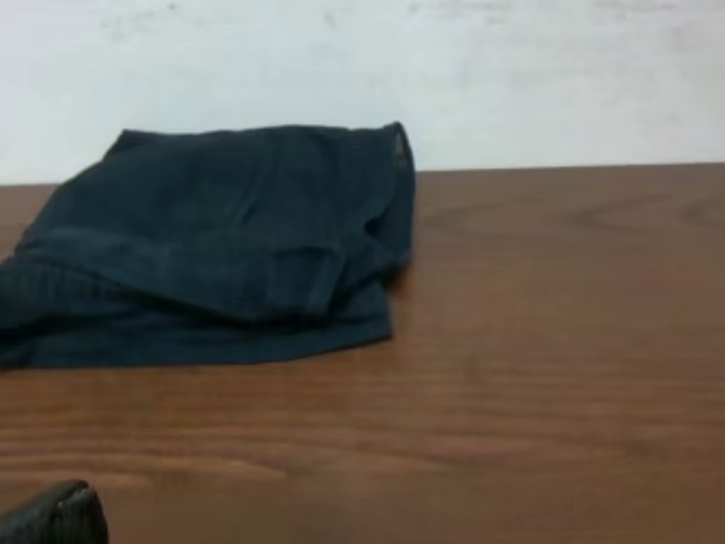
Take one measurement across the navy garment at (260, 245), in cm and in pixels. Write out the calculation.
True span ≈ 23.5 cm
Endpoints: (16, 250), (410, 242)
Span in the image = √((410 - 16)² + (250 - 242)²) = 394 px
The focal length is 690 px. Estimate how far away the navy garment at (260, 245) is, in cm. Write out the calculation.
Depth = focal length × true span / span in the image = 690 × 23.5 / 394 = 41.2 cm
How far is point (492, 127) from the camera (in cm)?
59.6
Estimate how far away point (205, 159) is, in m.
0.509
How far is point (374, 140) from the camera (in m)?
0.523
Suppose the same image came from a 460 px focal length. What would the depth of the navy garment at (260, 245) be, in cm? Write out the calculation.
Depth = focal length × true span / span in the image = 460 × 23.5 / 394 = 27.4 cm
